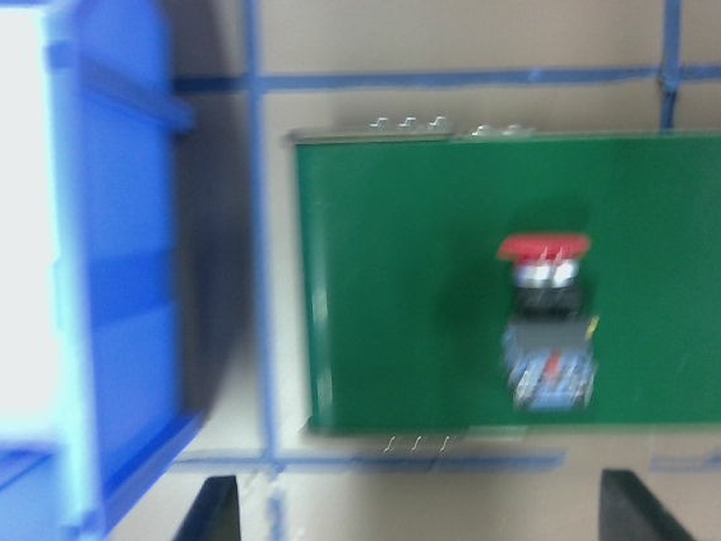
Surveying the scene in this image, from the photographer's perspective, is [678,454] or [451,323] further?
[678,454]

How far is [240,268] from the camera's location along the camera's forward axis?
36.9cm

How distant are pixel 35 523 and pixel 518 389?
0.238 meters

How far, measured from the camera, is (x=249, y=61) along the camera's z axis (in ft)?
1.169

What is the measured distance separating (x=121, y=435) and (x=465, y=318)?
174mm

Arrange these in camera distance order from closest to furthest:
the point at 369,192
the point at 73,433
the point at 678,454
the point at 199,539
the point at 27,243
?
1. the point at 199,539
2. the point at 73,433
3. the point at 369,192
4. the point at 27,243
5. the point at 678,454

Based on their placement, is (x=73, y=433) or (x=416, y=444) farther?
(x=416, y=444)

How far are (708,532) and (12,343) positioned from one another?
44.3cm

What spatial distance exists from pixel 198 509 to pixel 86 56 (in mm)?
187

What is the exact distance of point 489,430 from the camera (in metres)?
0.298

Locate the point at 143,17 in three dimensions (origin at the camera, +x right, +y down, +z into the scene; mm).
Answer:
(-111, -130, 305)

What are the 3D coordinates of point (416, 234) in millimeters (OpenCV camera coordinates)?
(28, -18, 291)

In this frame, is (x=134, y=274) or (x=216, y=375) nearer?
(x=134, y=274)

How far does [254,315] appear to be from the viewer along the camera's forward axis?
1.217ft

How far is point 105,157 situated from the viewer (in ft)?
0.853

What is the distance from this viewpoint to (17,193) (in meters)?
0.337

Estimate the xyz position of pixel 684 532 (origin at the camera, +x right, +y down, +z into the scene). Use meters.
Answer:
(0.063, 0.051, 0.113)

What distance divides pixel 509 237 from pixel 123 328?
0.191m

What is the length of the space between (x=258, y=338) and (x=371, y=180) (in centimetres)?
13.9

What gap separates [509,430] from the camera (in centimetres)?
29.8

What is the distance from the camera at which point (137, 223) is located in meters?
0.301

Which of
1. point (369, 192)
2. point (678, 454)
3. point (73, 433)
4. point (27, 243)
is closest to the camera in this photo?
point (73, 433)

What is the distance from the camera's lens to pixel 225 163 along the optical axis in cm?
36.3
